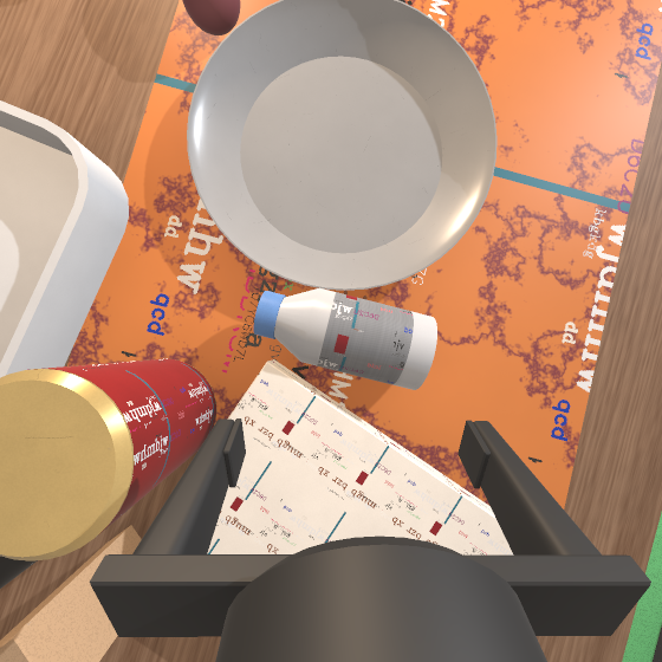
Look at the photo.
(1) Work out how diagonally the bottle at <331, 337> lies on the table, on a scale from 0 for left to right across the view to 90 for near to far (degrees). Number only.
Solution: 14
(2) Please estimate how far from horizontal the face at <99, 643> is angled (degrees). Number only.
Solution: 90
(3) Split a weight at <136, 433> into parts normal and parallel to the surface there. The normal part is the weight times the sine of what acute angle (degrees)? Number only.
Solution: 1
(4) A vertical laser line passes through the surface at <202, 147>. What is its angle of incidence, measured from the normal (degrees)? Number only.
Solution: 36
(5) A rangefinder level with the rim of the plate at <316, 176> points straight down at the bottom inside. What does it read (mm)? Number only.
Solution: 20
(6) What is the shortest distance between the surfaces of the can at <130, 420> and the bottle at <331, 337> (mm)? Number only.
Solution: 49
